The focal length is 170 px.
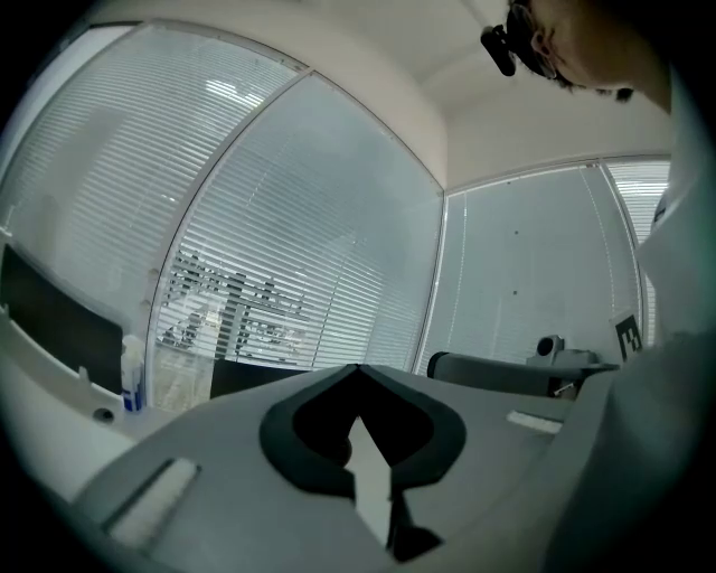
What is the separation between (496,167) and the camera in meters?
0.876

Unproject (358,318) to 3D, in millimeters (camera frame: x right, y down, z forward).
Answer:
(-3, 141, 698)

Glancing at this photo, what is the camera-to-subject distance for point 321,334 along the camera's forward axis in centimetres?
60.0

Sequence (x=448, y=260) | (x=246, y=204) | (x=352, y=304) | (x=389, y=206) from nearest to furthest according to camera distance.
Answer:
(x=246, y=204) < (x=352, y=304) < (x=389, y=206) < (x=448, y=260)

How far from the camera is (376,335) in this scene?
76.2cm

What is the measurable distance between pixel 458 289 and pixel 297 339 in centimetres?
91.4

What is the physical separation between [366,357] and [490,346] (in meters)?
0.634

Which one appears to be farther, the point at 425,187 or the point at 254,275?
the point at 425,187

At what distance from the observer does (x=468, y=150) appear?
1.093m

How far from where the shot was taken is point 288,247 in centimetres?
52.5

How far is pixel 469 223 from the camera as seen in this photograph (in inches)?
38.70

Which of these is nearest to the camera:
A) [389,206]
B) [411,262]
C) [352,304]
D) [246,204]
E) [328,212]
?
[246,204]

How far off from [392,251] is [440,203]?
27.83 inches

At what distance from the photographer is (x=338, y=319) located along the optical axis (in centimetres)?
64.2

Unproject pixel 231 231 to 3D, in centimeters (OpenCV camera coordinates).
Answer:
(-37.9, -15.9, 41.7)

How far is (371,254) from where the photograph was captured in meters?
0.734

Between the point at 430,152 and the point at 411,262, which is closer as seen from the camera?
the point at 411,262

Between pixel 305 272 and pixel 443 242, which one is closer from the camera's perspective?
pixel 305 272

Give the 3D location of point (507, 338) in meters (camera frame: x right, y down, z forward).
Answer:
(0.724, 0.263, 0.650)

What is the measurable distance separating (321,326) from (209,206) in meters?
0.535

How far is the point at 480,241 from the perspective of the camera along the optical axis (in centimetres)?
89.7

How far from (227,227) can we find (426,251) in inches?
39.41

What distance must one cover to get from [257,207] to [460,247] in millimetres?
1116
